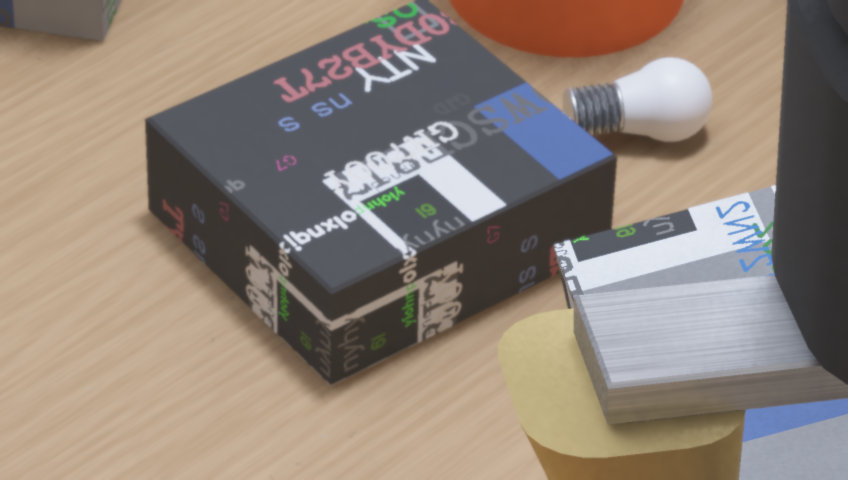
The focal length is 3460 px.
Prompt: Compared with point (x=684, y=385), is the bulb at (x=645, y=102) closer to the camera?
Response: nope

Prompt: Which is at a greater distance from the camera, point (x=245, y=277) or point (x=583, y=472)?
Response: point (x=245, y=277)

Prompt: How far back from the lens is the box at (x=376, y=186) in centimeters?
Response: 75.8 cm

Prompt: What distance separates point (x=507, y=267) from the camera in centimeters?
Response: 76.6 cm

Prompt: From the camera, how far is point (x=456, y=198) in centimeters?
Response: 75.5 cm

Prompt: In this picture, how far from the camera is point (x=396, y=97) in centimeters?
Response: 78.1 cm

